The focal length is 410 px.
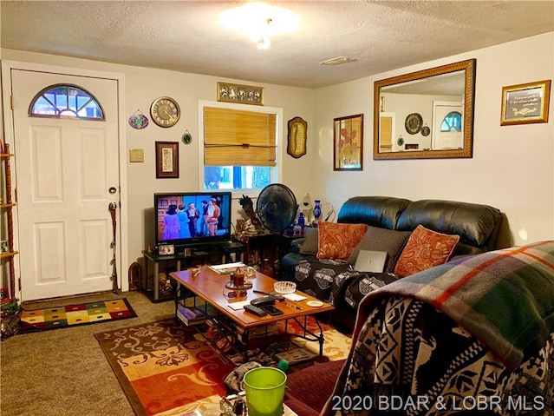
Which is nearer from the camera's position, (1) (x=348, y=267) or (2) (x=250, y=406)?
(2) (x=250, y=406)

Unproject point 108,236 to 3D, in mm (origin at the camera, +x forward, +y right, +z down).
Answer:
(4295, -1771, 302)

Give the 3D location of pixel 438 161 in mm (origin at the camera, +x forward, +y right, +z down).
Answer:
(3885, 1538, -438)

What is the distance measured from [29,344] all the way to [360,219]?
10.1ft

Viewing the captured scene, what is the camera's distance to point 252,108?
5063 millimetres

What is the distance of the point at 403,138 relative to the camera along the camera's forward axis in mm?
4221

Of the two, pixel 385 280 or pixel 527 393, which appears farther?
pixel 385 280

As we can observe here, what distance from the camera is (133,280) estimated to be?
14.5 feet

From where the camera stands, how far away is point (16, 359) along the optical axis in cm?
279

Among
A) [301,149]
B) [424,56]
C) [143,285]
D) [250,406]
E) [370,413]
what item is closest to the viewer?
[370,413]

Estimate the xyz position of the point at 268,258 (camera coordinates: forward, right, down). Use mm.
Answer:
(4922, -104, 607)

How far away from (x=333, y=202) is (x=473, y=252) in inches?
91.4

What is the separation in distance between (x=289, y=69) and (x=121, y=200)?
2.25 m

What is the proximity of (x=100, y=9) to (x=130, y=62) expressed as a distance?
5.03ft

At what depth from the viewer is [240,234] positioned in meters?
4.69

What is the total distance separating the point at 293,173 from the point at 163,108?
74.0 inches

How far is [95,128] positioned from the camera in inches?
163

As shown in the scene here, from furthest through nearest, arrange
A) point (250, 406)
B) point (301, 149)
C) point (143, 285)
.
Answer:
point (301, 149) → point (143, 285) → point (250, 406)

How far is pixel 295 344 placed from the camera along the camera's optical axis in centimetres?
294

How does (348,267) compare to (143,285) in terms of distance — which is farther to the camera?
(143,285)

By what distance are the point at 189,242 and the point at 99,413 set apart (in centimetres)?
227

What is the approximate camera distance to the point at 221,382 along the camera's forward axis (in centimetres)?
254

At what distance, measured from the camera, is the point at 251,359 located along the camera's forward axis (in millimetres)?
2608
